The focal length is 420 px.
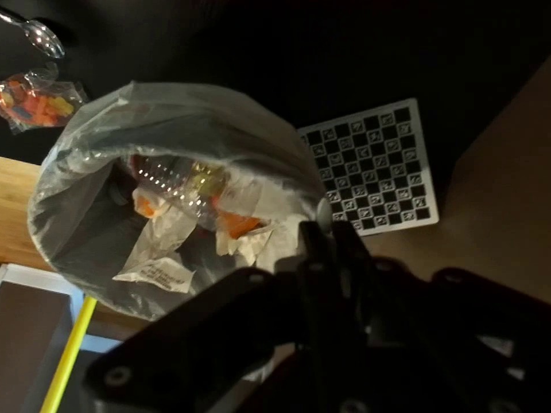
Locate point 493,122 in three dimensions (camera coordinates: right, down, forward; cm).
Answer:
(29.5, -11.4, 59.4)

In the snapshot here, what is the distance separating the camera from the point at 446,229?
25.41 inches

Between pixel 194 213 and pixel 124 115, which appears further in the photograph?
pixel 194 213

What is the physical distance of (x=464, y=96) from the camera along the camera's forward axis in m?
0.568

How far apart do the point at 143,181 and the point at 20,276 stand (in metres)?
2.686

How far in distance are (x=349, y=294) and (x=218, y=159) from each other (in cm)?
17.0

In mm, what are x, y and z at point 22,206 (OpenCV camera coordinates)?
(-1297, 1, 2080)

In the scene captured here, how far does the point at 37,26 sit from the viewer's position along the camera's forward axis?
0.493 meters

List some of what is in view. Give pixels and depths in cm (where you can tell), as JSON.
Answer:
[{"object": "checkered board", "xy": [371, 167], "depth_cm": 62.2}, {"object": "clear bottle", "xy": [169, 181]}]

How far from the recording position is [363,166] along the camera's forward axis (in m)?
0.624

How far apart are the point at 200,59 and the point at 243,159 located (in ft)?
0.961

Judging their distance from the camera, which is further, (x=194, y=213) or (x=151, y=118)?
(x=194, y=213)

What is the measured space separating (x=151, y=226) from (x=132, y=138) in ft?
0.637

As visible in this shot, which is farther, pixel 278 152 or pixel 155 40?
pixel 155 40

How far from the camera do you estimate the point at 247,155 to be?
296 mm

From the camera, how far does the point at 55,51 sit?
51.3 cm

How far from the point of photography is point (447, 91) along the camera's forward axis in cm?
56.3

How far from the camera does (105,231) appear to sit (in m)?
0.450
